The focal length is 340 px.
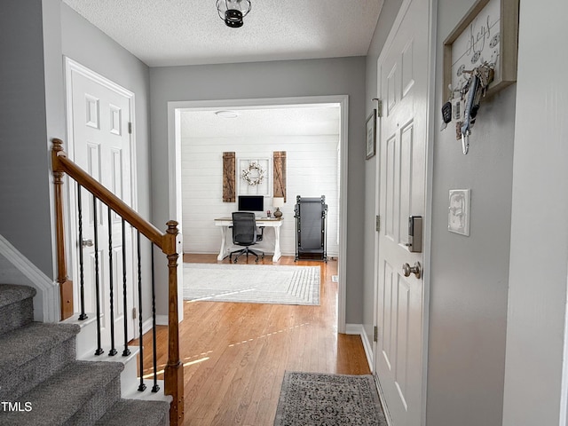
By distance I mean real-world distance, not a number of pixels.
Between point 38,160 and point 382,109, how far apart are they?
202 cm

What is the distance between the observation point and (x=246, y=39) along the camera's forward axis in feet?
8.72

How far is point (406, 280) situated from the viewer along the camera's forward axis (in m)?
1.59

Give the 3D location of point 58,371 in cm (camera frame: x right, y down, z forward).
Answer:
(-109, 77, 163)

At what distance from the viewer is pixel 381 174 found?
2.20m

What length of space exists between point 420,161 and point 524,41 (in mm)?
936

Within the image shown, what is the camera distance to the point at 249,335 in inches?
119

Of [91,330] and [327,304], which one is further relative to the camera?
[327,304]

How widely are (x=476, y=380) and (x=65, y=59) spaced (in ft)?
8.96

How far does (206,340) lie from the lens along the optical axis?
292 centimetres

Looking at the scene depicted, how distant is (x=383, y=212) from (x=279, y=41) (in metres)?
1.62

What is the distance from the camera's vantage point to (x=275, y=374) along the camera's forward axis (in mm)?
2348

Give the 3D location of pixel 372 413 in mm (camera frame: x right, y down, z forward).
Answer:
(504, 1142, 1925)

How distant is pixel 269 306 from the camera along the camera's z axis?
12.5 feet

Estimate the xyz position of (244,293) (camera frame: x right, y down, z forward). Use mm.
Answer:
(-506, 1030, 4324)

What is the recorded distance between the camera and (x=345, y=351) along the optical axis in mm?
2711

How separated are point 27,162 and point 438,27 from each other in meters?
2.04

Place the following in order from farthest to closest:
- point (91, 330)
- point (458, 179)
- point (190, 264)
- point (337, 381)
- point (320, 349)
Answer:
1. point (190, 264)
2. point (320, 349)
3. point (337, 381)
4. point (91, 330)
5. point (458, 179)

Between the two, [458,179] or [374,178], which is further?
[374,178]

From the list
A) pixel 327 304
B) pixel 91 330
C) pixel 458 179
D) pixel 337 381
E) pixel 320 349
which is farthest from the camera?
pixel 327 304

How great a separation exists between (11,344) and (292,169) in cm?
584

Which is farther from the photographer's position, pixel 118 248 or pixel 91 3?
pixel 118 248

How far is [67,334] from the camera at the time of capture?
1673 millimetres
